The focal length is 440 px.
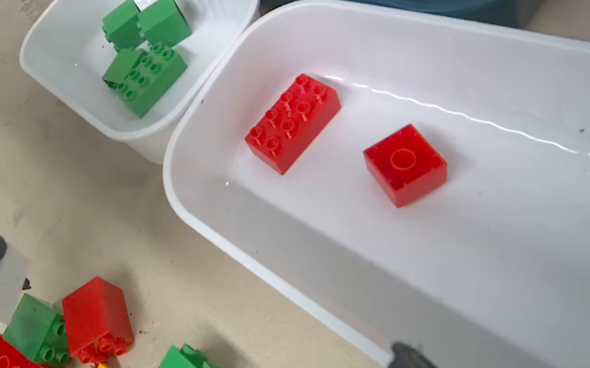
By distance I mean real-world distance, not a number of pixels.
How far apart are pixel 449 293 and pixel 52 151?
1.168 ft

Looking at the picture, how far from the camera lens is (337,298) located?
0.911 ft

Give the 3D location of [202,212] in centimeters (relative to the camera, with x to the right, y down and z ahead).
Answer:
(-6.2, 1.8, 28.8)

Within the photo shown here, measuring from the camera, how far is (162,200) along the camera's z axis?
13.42 inches

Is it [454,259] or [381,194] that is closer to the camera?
[454,259]

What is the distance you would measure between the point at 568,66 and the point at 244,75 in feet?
0.57

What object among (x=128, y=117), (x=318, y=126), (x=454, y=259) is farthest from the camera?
(x=128, y=117)

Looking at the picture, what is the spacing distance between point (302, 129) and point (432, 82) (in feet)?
0.27

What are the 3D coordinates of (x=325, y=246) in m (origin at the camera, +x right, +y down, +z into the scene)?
(0.016, 0.035, 0.293)

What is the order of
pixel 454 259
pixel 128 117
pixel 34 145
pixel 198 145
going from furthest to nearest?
1. pixel 34 145
2. pixel 128 117
3. pixel 198 145
4. pixel 454 259

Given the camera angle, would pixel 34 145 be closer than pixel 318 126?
No

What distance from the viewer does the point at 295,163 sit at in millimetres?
322

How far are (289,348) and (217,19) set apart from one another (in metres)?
0.28

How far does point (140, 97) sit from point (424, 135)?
0.751 ft

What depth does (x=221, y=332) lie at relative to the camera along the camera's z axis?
0.948 ft

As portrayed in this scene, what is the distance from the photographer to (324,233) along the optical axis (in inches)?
11.68

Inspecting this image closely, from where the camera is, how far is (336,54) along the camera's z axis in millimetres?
321

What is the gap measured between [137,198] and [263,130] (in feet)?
0.40

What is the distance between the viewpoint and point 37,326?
28.6cm

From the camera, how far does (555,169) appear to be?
11.09 inches

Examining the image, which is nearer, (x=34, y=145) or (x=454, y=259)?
(x=454, y=259)

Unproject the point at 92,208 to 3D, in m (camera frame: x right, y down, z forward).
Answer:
(-0.174, 0.022, 0.355)

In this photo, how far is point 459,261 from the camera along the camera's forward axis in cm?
27.4
